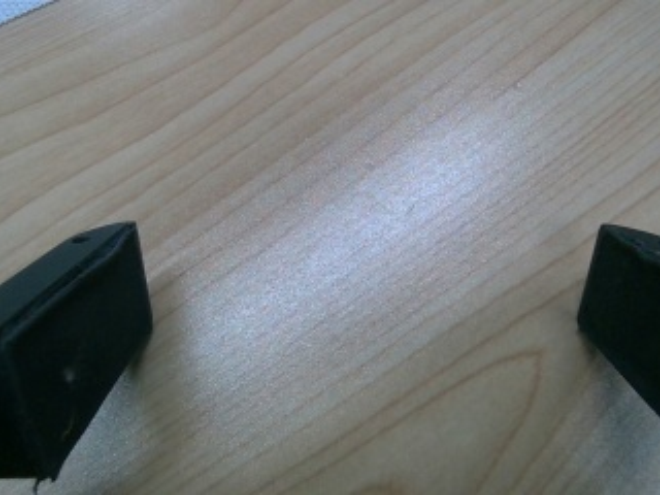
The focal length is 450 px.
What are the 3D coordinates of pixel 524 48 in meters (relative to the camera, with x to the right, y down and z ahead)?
(0.057, -0.058, 0.130)

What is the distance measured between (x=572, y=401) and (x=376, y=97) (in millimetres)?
88

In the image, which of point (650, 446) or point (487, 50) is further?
point (487, 50)

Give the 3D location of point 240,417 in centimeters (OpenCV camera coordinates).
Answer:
(-1.9, 3.6, 9.3)

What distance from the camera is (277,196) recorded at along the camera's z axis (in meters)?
0.112

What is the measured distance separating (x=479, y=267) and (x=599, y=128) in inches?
2.15

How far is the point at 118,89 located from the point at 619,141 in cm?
13.7

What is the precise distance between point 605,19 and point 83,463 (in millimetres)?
180

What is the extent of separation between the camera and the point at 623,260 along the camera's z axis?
0.076 m

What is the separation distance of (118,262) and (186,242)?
0.031 meters

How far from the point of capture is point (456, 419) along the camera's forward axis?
0.094m

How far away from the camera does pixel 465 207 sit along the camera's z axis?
0.111 m

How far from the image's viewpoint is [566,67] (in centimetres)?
12.7

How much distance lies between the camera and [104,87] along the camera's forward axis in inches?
4.86

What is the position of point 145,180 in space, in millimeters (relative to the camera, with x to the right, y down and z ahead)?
(-46, -17, 113)

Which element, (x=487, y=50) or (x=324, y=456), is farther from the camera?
(x=487, y=50)

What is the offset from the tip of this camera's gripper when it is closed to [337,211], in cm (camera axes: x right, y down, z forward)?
(-1.0, -1.1, -0.1)

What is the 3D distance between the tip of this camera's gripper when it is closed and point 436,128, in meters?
0.039

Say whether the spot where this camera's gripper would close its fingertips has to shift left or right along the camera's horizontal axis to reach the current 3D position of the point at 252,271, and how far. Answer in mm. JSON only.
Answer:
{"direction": "left", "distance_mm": 29}

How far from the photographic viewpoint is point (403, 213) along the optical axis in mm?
110

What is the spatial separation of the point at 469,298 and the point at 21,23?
0.148 metres

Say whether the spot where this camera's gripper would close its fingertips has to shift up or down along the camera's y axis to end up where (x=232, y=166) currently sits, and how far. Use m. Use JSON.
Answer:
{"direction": "up", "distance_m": 0.023}

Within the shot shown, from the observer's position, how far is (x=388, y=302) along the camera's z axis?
0.102 m

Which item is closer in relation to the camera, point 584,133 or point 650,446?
point 650,446

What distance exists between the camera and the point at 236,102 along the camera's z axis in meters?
0.122
